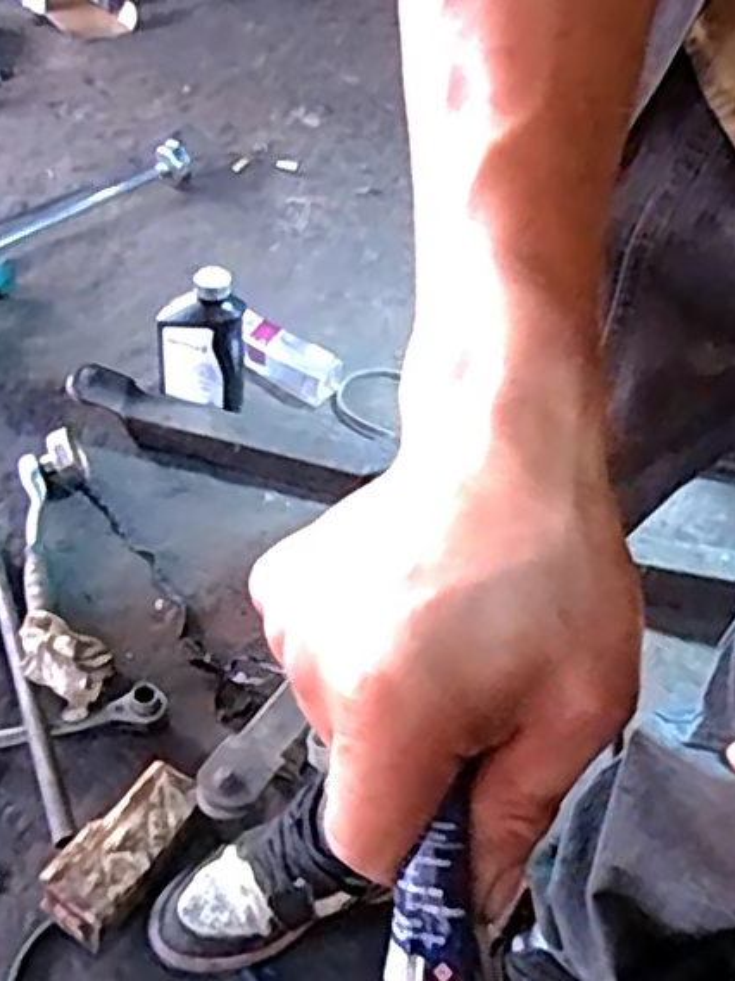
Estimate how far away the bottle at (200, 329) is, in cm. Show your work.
Edge pixels: (205, 266), (203, 404)
Real size ≈ 17.0 cm
Size in the image = √((205 - 203)² + (404 - 266)²) = 138 px
Focal length ≈ 1020 px
Depth = focal length · real size / size in the image = 1020 · 17.0 / 138 = 125.7 cm
